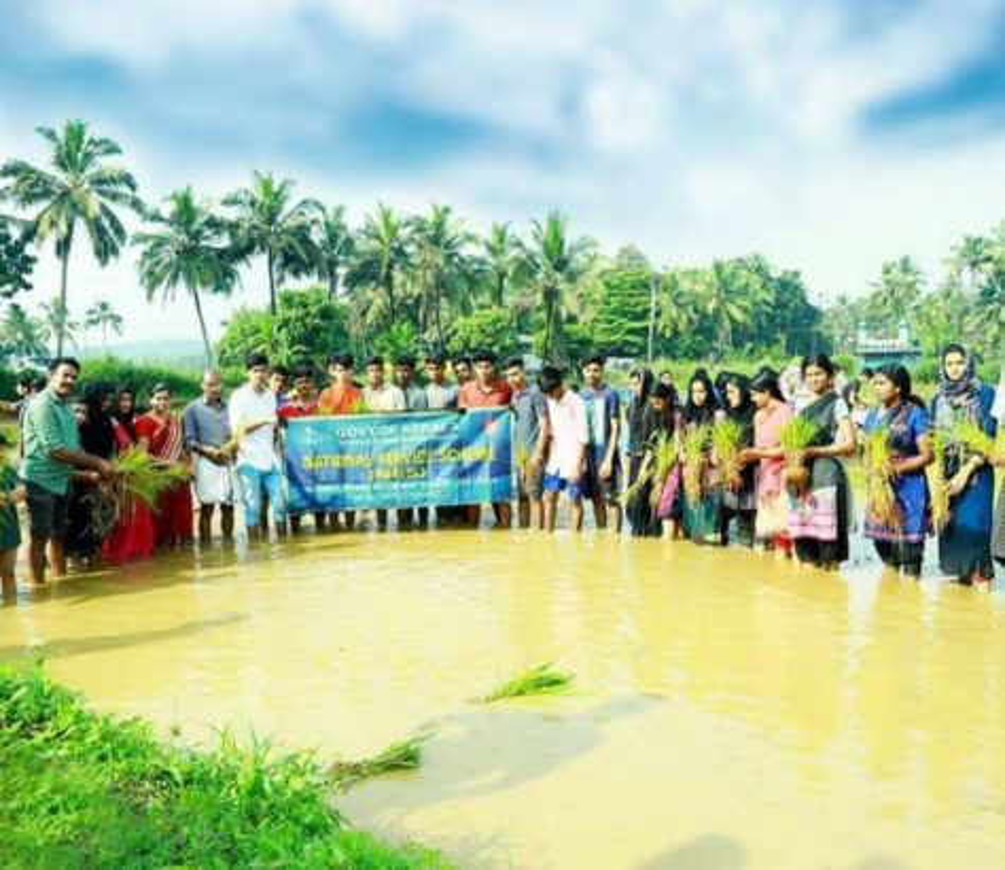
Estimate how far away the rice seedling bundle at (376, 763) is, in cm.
330.1
